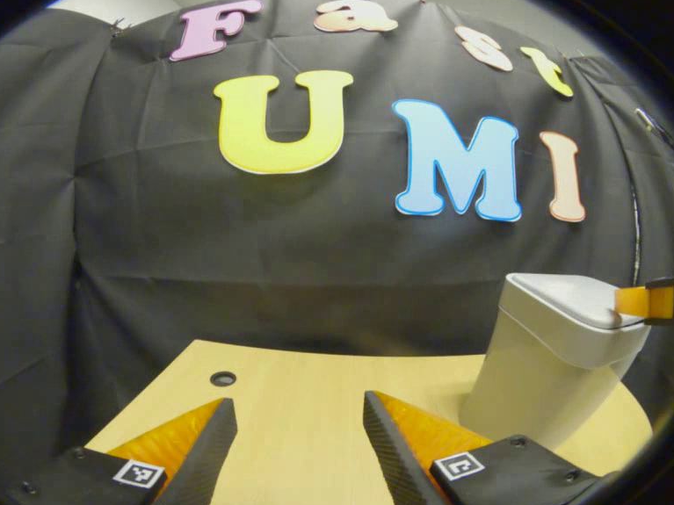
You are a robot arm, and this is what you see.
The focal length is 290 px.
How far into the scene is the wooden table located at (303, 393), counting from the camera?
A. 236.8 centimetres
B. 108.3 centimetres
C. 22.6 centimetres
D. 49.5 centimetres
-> D
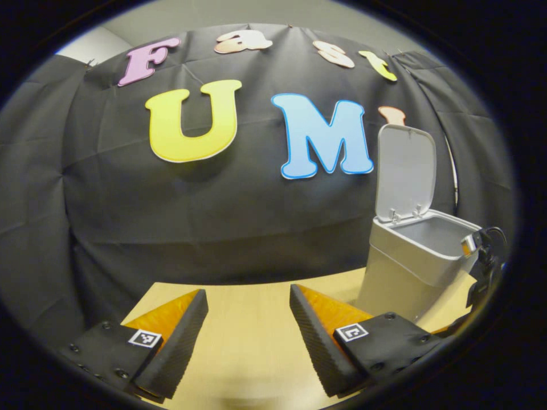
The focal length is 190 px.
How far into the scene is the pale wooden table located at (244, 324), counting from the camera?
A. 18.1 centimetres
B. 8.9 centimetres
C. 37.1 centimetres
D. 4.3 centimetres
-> C
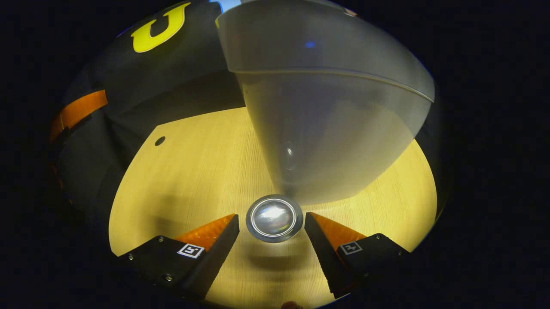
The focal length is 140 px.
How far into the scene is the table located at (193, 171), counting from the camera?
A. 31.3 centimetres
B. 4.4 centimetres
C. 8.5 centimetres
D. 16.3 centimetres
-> A
